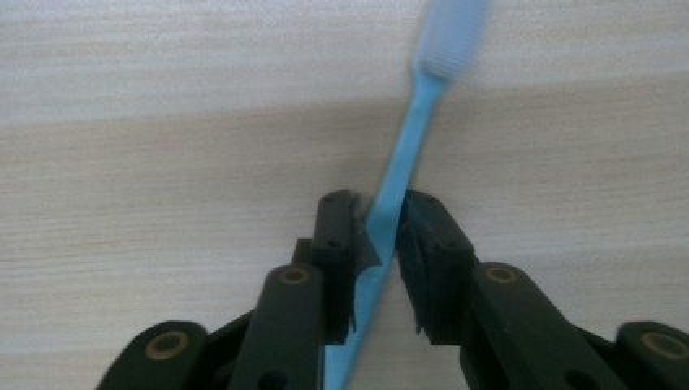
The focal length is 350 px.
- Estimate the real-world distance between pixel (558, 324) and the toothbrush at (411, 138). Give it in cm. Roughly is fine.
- 6 cm
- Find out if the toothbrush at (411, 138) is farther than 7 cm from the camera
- yes
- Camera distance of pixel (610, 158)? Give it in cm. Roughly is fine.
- 10 cm
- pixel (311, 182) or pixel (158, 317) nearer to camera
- pixel (311, 182)
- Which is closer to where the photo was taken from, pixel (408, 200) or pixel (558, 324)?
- pixel (558, 324)
